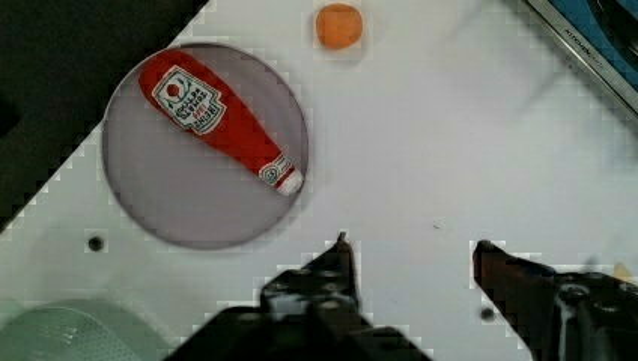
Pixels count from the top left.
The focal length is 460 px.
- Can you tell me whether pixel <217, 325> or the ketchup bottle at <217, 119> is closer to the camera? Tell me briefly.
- pixel <217, 325>
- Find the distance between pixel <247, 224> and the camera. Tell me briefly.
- About 0.551 metres.
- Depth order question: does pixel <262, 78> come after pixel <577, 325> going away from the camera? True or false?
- True.
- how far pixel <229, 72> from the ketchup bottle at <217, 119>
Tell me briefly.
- Looks like 0.063 metres.
